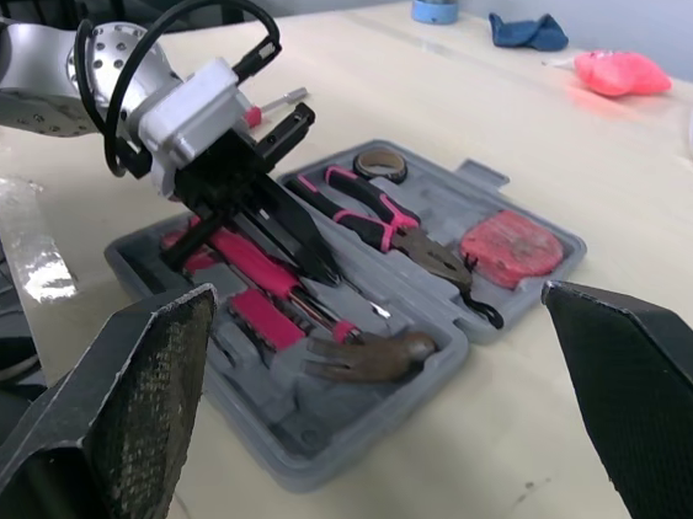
**Question:** Tell me how far into the scene the surface at 579,107 sits, measured from the camera. I need it in centimeters. A rough figure will do.
**Answer:** 54 cm

**Question:** Can you tell if the surface at 394,284 is closer to the camera than the surface at 364,432?
**Answer:** no

**Question:** What's the distance to the surface at 257,186 from the camera position, in centimeters? A rough figure will do.
**Answer:** 29 cm

**Question:** Estimate depth: the surface at 148,332. I need it in centimeters. A rough figure will do.
**Answer:** 7 cm

**Question:** Which is closer to where the photo was taken from, the surface at 433,498 or the surface at 414,364?
**Answer:** the surface at 433,498

**Question:** Compute the norm of the vector from the surface at 394,284 to the surface at 364,432. I need it in centimeters. A rough figure will do.
**Answer:** 9 cm

